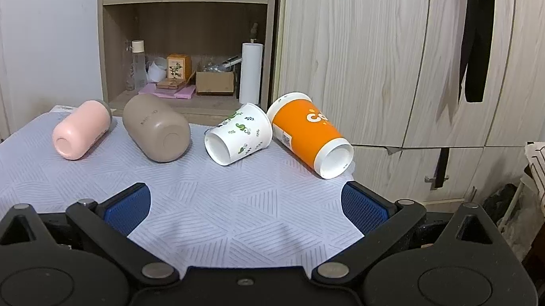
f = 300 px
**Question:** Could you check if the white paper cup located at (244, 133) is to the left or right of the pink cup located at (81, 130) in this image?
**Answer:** right

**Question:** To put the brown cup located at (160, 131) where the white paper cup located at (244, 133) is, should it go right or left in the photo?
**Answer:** right

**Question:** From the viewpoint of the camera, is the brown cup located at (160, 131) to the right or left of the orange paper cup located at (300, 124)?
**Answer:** left

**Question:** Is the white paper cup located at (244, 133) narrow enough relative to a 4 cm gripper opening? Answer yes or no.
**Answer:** no

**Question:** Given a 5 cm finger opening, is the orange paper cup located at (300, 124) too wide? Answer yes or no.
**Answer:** yes

